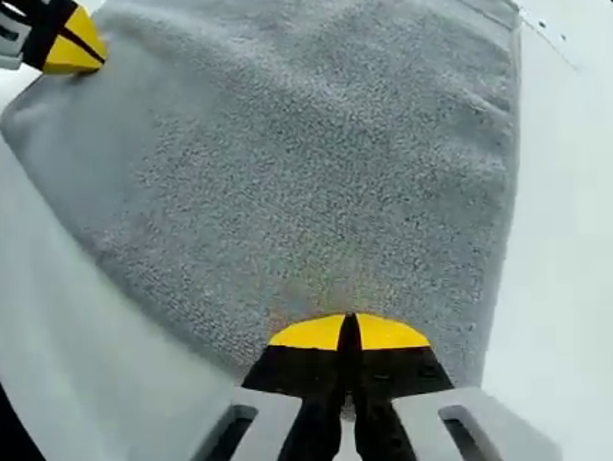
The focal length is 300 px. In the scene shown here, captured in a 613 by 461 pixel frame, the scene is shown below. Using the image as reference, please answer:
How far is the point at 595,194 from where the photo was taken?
0.465 feet

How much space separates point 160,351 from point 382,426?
10.3cm

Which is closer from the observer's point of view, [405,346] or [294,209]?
[405,346]

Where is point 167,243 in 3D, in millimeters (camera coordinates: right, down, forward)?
(-64, 8, 129)

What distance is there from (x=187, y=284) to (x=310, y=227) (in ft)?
0.198

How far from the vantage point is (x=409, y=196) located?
5.25 inches

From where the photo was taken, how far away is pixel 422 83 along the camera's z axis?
0.147 m

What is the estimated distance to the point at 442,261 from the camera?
128 mm

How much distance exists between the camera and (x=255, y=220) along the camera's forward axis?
0.435 feet

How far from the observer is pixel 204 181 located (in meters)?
0.136

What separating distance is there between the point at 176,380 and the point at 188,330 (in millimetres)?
27

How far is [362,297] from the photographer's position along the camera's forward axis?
0.124m

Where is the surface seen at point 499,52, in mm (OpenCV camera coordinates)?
(144, -129, 162)

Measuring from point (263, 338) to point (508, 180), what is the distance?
5.79 inches

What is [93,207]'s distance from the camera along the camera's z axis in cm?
13.1

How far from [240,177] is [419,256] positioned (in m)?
0.089

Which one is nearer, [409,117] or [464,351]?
[464,351]

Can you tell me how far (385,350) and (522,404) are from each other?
115 millimetres

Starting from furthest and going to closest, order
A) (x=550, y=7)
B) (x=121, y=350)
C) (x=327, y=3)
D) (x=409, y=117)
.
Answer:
(x=550, y=7) → (x=327, y=3) → (x=409, y=117) → (x=121, y=350)

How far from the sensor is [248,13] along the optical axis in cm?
16.4

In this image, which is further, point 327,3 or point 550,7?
point 550,7

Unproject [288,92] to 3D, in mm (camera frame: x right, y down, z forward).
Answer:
(-10, -71, 145)

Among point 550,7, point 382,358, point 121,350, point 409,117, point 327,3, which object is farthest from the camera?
point 550,7
